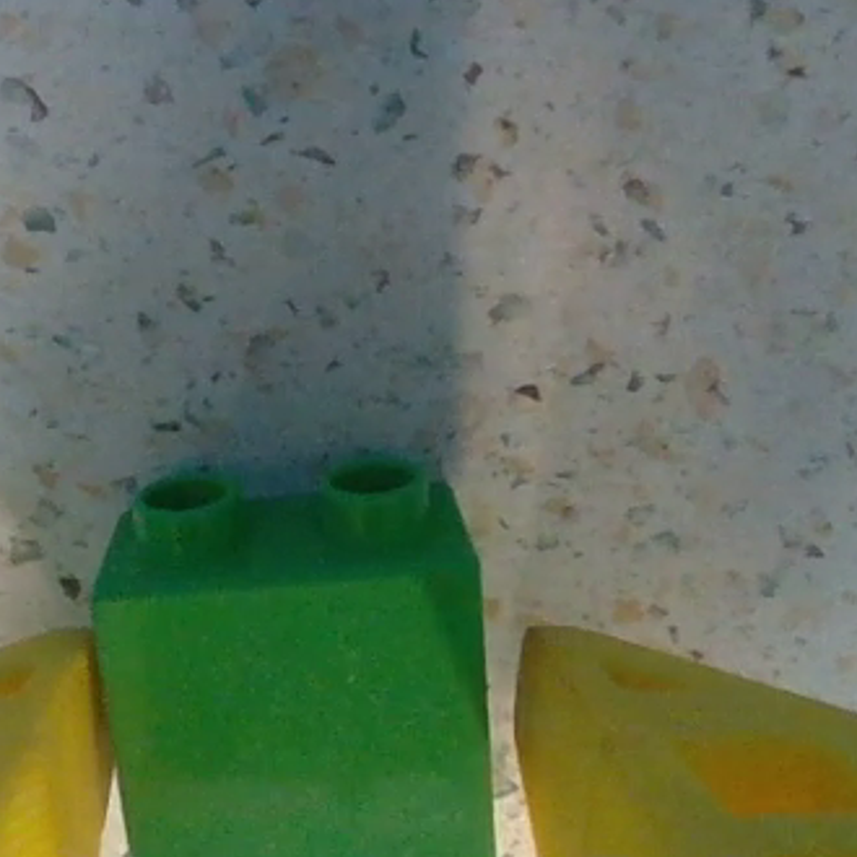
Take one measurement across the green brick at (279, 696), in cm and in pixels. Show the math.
True span ≈ 3.0 cm
Endpoints: (109, 707), (483, 684)
Span in the image = √((483 - 109)² + (707 - 684)²) = 375 px
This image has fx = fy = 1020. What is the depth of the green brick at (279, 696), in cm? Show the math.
Depth = focal length × true span / span in the image = 1020 × 3.0 / 375 = 8.2 cm
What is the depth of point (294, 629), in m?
0.080
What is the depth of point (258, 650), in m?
0.081
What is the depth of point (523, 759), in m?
0.091
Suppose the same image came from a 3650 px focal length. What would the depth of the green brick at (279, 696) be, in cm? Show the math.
Depth = focal length × true span / span in the image = 3650 × 3.0 / 375 = 29.2 cm
